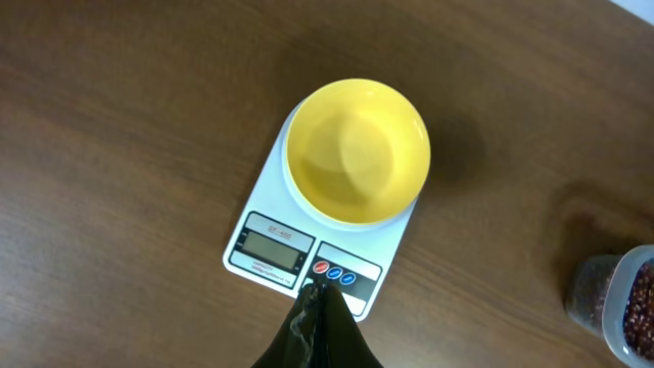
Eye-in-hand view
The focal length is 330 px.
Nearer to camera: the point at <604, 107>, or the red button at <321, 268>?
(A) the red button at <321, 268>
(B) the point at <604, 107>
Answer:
A
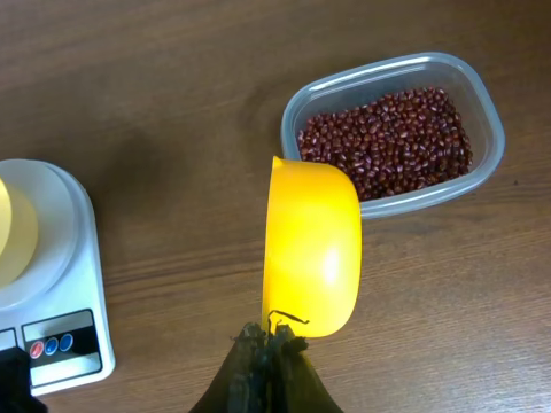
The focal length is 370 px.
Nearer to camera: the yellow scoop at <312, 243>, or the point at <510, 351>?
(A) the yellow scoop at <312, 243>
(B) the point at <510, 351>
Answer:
A
